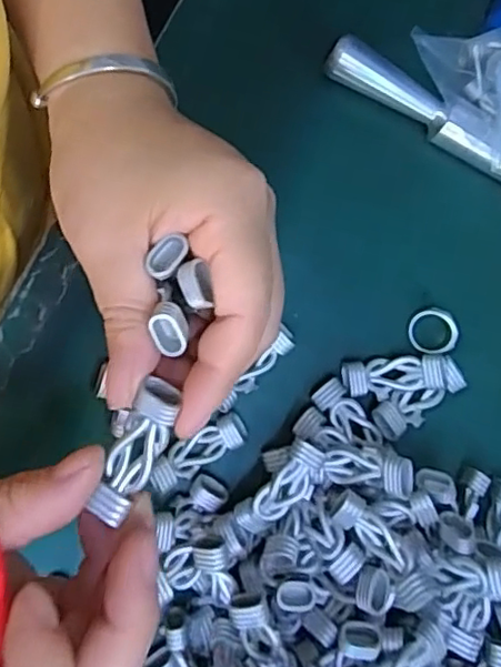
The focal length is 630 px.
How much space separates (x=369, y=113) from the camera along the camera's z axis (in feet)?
0.982

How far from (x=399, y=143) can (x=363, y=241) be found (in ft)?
0.169

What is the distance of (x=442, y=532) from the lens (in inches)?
11.08

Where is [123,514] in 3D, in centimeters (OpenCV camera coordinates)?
(-3.9, 5.0, 21.0)

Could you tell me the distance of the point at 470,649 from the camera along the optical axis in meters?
0.290

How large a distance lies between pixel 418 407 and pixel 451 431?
19 millimetres

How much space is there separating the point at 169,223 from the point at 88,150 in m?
0.036

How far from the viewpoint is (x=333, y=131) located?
30.4 cm

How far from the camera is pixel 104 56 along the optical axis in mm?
204

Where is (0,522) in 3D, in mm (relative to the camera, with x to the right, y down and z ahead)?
(-74, 51, 202)

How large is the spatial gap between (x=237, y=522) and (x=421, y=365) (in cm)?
10.2

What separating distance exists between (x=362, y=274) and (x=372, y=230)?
0.022 m

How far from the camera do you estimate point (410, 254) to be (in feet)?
0.986

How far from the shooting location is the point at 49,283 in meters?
0.290

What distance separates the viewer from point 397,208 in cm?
30.1

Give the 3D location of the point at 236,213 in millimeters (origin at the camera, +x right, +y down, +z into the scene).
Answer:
(-5, -38, 188)

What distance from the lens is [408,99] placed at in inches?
10.91

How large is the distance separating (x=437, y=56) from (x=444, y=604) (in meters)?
0.238
